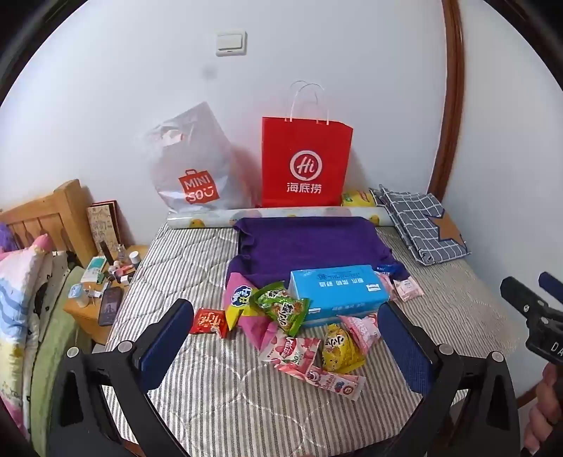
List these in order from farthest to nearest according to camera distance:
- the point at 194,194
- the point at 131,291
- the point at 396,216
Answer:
the point at 396,216
the point at 194,194
the point at 131,291

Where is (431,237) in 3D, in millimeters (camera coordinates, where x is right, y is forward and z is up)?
(430, 536, 6)

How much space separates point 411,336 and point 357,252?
44.4 cm

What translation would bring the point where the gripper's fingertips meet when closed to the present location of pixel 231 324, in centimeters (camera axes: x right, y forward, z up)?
(-7.9, 15.9, -8.9)

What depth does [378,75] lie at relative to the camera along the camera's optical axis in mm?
502

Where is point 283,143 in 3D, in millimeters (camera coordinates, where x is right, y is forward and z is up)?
(-6, 507, 241)

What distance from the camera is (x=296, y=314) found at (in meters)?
0.295

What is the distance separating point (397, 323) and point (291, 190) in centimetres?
53.1

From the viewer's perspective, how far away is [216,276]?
0.421m

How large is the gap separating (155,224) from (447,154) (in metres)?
1.172

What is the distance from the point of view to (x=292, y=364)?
256mm

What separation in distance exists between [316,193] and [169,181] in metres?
0.405

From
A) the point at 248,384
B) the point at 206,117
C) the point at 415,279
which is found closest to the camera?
the point at 248,384

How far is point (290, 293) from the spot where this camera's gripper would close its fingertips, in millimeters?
258

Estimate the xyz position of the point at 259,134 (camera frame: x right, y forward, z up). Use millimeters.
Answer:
(-78, 597, 317)

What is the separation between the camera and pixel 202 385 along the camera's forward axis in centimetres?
23.6

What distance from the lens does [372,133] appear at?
0.623m

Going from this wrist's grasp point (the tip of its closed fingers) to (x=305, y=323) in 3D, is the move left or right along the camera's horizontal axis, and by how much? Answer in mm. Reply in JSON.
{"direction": "right", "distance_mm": 31}

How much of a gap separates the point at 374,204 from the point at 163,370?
28.15 inches

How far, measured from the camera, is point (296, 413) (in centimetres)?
21.6

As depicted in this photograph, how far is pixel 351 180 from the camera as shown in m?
0.716

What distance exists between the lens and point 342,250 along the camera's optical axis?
0.508 metres

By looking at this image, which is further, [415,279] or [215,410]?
[415,279]

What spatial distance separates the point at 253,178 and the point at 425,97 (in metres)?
0.710

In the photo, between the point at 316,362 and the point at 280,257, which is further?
the point at 280,257

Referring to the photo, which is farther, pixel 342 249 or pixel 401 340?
pixel 342 249

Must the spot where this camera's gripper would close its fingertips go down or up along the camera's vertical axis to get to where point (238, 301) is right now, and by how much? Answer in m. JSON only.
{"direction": "down", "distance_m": 0.055}
